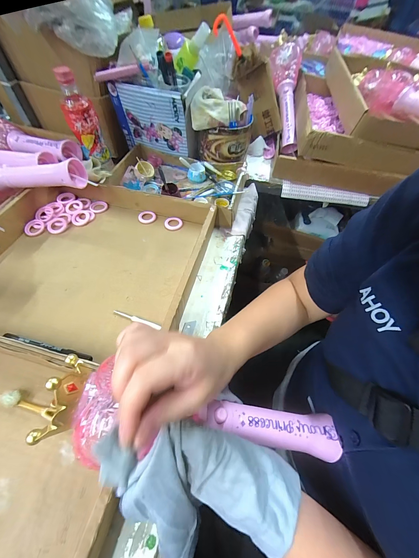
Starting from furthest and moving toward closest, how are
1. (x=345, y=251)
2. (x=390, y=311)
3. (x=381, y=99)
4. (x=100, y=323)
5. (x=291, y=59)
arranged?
(x=291, y=59), (x=381, y=99), (x=100, y=323), (x=345, y=251), (x=390, y=311)

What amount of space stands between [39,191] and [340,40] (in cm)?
130.8

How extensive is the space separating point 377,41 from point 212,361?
150.4cm

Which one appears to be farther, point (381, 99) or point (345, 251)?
point (381, 99)

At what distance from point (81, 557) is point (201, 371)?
0.596 ft

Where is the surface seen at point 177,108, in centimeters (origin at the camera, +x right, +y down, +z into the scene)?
(-6.6, -35.6, 47.3)

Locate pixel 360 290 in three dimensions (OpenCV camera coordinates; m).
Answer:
(0.145, 0.011, 0.219)

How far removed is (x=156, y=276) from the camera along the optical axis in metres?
0.407

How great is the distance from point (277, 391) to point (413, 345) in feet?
0.912

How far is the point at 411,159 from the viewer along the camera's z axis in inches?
20.35

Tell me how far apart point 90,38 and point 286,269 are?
86.5cm

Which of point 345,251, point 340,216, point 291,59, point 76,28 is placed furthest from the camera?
point 340,216

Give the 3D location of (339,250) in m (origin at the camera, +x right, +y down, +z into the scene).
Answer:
(0.151, -0.033, 0.264)

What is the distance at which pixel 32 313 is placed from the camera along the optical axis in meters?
0.355

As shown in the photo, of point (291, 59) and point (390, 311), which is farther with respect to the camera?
point (291, 59)

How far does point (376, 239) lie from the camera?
21.7 cm

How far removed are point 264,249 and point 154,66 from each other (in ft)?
2.087

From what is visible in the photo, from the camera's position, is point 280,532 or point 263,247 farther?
point 263,247

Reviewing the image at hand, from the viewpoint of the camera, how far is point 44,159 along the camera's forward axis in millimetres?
464

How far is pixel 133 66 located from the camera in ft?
1.424

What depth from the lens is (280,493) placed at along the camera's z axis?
20.5 centimetres

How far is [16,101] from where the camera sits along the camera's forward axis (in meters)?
0.536

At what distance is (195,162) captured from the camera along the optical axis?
56.4cm
